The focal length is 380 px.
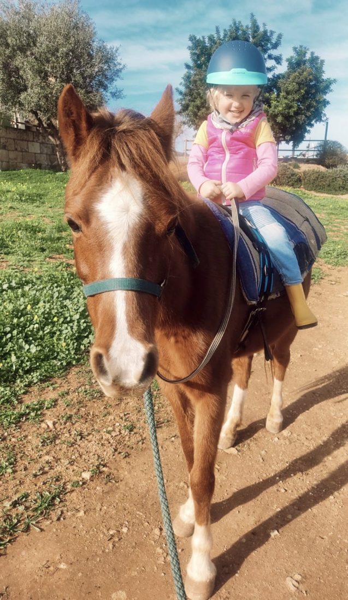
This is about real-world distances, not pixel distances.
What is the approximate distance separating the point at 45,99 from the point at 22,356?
2063 centimetres

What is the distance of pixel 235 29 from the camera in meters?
34.7

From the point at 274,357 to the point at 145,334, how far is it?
8.65 feet

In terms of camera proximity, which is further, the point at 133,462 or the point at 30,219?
the point at 30,219

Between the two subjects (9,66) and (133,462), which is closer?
(133,462)

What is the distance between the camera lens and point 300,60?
107 ft

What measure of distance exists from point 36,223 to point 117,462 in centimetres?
703

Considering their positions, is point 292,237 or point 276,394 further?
point 276,394

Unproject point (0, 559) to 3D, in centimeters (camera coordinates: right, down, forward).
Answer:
(-100, 150, 221)

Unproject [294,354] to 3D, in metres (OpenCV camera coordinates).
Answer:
(1.52, 0.68, 4.84)

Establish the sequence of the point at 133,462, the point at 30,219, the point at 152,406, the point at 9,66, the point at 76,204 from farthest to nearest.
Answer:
the point at 9,66, the point at 30,219, the point at 133,462, the point at 152,406, the point at 76,204

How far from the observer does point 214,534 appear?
2523 millimetres

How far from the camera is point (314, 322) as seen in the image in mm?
2672

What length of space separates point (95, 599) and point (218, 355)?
4.80ft

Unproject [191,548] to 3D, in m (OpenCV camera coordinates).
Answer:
(0.11, 1.60, 2.47)

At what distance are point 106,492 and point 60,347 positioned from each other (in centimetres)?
188

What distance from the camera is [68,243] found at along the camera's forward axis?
7805 mm

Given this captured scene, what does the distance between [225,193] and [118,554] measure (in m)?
2.27

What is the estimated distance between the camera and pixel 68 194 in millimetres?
1640

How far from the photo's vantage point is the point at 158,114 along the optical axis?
6.02 ft

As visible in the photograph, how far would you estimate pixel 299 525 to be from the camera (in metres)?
2.58

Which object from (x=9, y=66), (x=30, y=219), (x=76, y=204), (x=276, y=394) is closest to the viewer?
(x=76, y=204)

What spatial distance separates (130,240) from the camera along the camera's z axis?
1.42 meters
